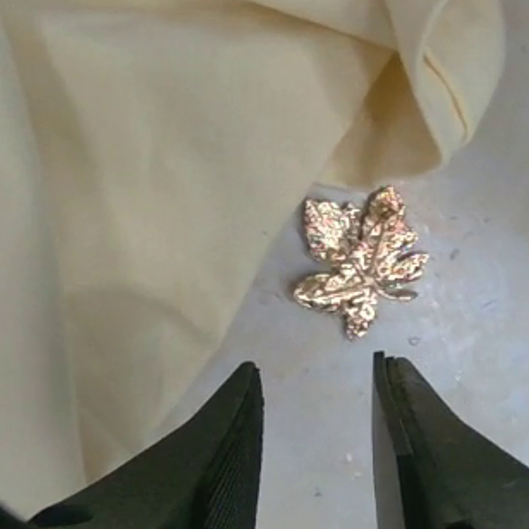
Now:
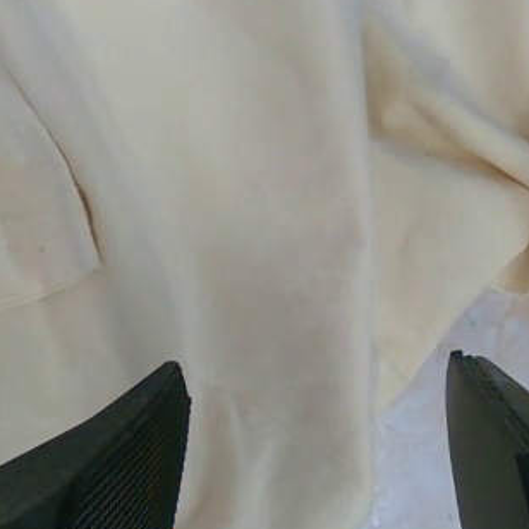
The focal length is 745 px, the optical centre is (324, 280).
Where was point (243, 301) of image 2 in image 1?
out of view
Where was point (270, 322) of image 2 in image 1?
out of view
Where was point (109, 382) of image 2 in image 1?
out of view
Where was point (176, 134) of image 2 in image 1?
out of view
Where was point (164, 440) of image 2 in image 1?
on the gripper
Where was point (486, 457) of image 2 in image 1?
on the gripper
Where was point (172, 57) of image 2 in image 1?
out of view
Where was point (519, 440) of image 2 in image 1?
on the gripper
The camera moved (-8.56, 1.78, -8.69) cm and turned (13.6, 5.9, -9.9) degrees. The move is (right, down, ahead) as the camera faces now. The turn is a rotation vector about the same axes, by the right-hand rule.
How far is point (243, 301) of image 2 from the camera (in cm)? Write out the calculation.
Same point in image 1: out of view, so can't triangulate
Depth: about 22.6 cm
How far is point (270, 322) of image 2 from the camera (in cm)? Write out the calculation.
Same point in image 1: out of view, so can't triangulate
Depth: about 22.4 cm
